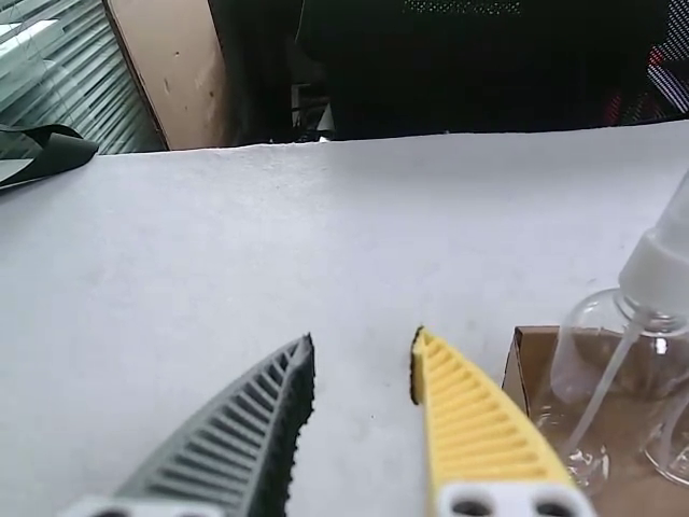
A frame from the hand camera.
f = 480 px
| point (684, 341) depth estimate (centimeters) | 14.8 |
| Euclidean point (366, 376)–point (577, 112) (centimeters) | 41.3 |
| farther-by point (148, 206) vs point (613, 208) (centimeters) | 6.3 |
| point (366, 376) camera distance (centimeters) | 26.1 |
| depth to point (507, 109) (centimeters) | 52.7 |
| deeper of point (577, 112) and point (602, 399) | point (577, 112) |
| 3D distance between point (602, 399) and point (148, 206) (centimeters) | 35.3 |
